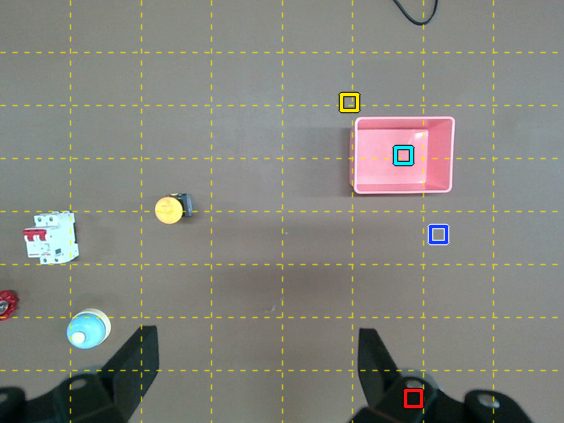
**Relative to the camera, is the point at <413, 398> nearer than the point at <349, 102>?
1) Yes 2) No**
1

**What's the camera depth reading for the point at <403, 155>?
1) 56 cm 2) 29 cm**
1

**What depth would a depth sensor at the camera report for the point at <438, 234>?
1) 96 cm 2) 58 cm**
2

